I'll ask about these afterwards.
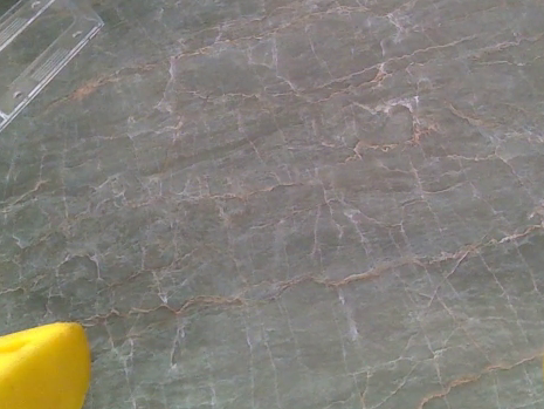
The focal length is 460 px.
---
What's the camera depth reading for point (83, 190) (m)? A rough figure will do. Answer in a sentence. The camera is separated from point (83, 190) by 0.27 metres.
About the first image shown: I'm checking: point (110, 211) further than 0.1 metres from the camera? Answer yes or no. yes
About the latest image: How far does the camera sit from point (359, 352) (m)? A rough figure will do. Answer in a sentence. Point (359, 352) lies at roughly 0.19 metres from the camera.
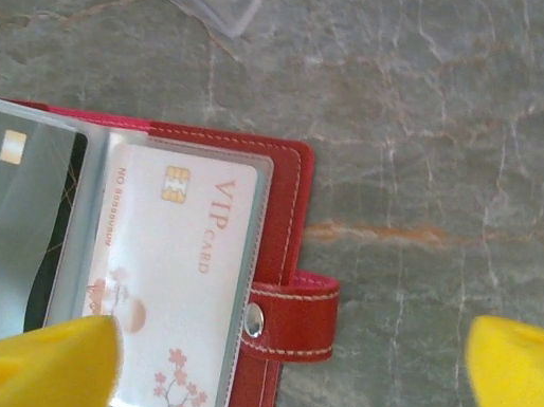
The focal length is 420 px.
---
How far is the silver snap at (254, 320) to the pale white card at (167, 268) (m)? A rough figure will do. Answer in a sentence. In the real scene, the silver snap at (254, 320) and the pale white card at (167, 268) are separated by 0.03 metres, point to point.
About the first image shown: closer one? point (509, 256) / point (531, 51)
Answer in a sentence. Between point (509, 256) and point (531, 51), the lens is nearest to point (509, 256).
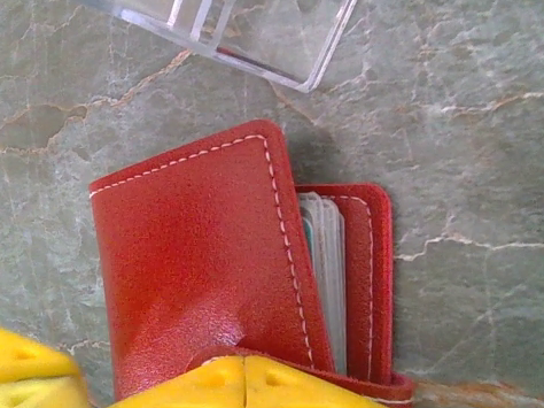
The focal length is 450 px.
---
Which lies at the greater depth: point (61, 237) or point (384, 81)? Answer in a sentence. Out of point (61, 237) and point (384, 81), the one further from the camera is point (61, 237).
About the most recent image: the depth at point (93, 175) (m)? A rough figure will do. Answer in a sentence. The distance between the lens and point (93, 175) is 0.15 metres.
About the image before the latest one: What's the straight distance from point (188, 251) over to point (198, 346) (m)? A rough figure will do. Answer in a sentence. Point (188, 251) and point (198, 346) sit about 0.03 metres from each other.
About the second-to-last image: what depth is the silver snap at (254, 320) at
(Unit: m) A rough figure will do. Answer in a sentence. The silver snap at (254, 320) sits 0.13 metres from the camera.
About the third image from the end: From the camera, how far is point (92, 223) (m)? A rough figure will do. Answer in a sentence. The picture puts point (92, 223) at a depth of 0.26 metres.
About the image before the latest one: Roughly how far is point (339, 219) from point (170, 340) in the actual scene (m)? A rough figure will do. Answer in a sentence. The 3D distance between point (339, 219) and point (170, 340) comes to 0.07 metres.
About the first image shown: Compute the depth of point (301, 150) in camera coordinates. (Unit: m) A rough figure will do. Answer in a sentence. Looking through the camera, point (301, 150) is about 0.24 metres away.
